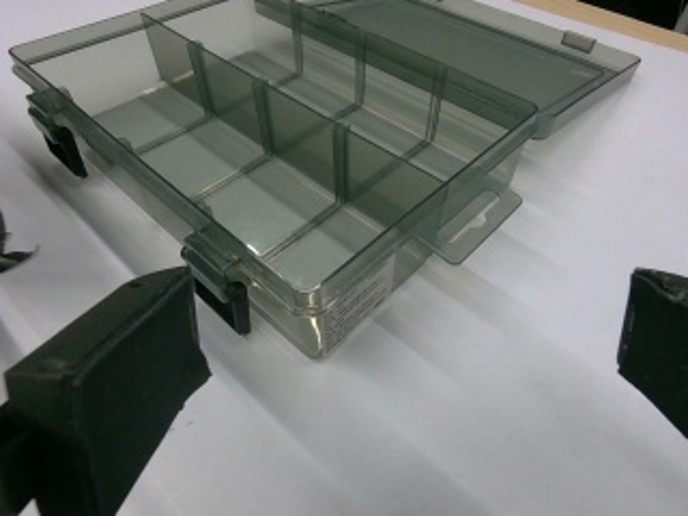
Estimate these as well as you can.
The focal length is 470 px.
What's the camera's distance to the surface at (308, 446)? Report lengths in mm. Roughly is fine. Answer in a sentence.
Along the camera's viewing axis, the surface at (308, 446) is 140 millimetres out.
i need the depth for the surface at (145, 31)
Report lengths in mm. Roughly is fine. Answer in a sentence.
The depth at the surface at (145, 31) is 249 millimetres.
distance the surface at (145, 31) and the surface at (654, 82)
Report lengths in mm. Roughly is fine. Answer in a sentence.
The surface at (145, 31) and the surface at (654, 82) are 294 millimetres apart.
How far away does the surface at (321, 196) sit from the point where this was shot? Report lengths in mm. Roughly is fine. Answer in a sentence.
The distance from the camera to the surface at (321, 196) is 209 millimetres.
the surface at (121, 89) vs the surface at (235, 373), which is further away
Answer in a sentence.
Between the surface at (121, 89) and the surface at (235, 373), the greater distance from the camera belongs to the surface at (121, 89).
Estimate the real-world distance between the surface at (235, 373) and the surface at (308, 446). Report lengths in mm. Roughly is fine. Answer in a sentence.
A straight line from the surface at (235, 373) to the surface at (308, 446) would be 35 millimetres long.
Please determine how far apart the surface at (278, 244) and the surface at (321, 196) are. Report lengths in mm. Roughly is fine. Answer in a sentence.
The distance of the surface at (278, 244) from the surface at (321, 196) is about 32 millimetres.
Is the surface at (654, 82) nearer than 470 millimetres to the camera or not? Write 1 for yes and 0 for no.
1
